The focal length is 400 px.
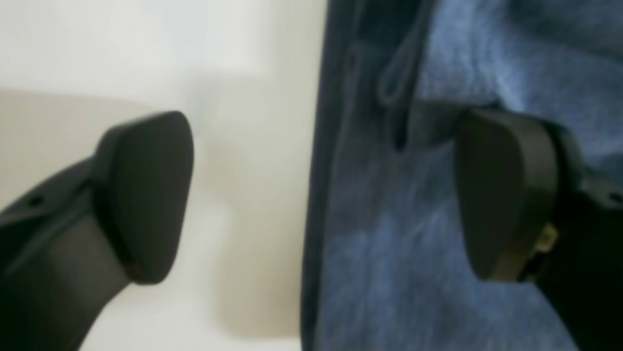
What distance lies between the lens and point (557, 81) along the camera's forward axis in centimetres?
10.8

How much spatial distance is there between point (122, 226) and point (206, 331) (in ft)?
0.270

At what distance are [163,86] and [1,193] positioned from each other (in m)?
0.058

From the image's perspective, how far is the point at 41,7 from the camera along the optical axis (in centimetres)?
11.4

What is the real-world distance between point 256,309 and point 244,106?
71 mm

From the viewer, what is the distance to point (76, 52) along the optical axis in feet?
0.382

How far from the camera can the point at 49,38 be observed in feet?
0.379

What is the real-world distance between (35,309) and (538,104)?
0.121m

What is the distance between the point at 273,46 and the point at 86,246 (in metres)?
0.077

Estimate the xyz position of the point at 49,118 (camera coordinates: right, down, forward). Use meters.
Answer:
(-0.076, -0.017, 0.120)

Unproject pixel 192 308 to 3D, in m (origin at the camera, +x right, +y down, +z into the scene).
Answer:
(-0.041, 0.046, 0.142)

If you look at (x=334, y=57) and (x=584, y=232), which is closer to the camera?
(x=584, y=232)

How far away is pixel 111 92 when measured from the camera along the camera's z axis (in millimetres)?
120

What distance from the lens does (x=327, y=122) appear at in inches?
4.20

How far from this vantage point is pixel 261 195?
134 mm

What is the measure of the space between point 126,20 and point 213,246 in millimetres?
74

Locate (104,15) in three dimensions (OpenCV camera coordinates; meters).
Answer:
(-0.058, -0.045, 0.115)

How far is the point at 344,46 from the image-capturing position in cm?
10.4

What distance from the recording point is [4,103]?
0.388ft

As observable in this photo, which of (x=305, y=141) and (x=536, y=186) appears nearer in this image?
(x=536, y=186)
